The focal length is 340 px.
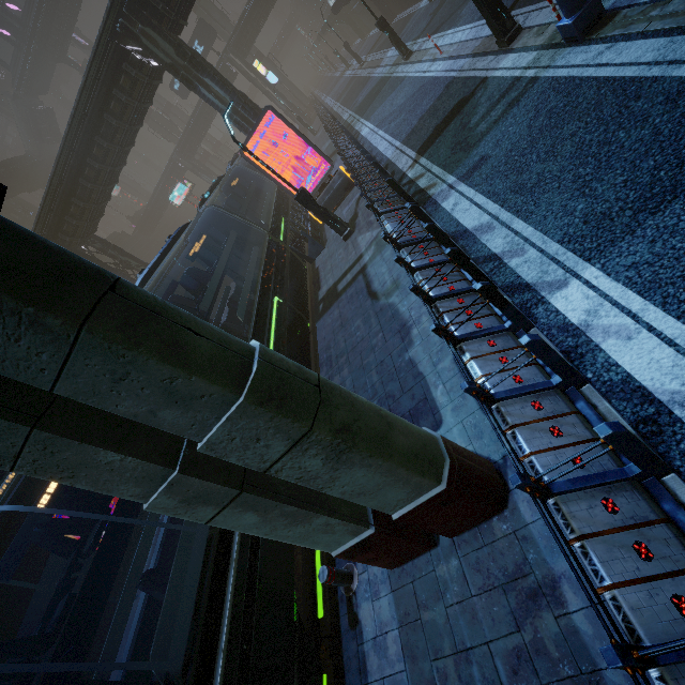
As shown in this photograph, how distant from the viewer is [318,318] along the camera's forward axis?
11977 mm

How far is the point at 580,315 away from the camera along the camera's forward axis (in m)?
4.70

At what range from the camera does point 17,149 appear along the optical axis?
7419 centimetres

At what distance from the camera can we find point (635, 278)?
4363 millimetres

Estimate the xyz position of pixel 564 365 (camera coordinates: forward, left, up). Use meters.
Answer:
(3.94, -2.55, -0.26)

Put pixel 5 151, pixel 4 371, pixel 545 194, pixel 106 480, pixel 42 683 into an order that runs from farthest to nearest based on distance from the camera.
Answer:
pixel 5 151, pixel 545 194, pixel 42 683, pixel 106 480, pixel 4 371

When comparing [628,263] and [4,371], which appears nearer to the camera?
[4,371]

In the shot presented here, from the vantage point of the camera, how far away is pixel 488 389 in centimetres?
412

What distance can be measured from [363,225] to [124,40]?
678 inches

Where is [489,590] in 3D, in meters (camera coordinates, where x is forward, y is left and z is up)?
(4.00, -1.72, -2.89)

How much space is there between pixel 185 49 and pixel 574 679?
971 inches

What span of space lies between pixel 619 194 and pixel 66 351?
697 cm

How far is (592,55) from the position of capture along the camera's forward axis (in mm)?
7109

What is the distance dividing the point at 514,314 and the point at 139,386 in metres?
4.70

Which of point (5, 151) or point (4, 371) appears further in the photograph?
point (5, 151)

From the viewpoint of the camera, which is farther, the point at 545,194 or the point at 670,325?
the point at 545,194

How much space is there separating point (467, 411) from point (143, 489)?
442 centimetres

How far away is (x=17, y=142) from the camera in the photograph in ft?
241

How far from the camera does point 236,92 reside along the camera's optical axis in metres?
20.1

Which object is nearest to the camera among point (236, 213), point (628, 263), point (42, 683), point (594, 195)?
point (42, 683)

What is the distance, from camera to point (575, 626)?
3.29 metres

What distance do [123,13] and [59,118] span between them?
88804 mm

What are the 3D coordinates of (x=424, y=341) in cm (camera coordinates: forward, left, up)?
(698, -167, 1)
